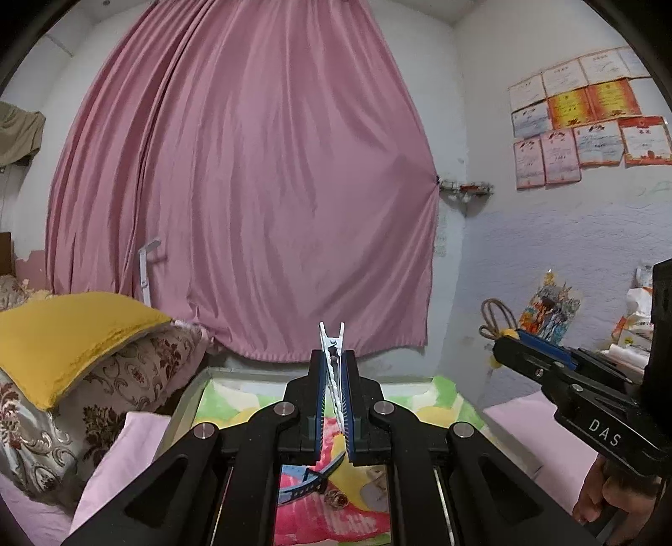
Can you tell how far the surface at (267,301) is from the camera?
Answer: Looks like 127.5cm.
Depth estimate for the surface at (260,396), please.
Answer: It's roughly 31.7cm from the lens.
Report the depth value at the surface at (286,185).
Answer: It's about 117.9cm away.
what depth is the surface at (400,134) at
Answer: About 118.3cm.
Does the camera see the surface at (264,169) at a greater distance than the surface at (163,447)? Answer yes or no.
Answer: Yes.
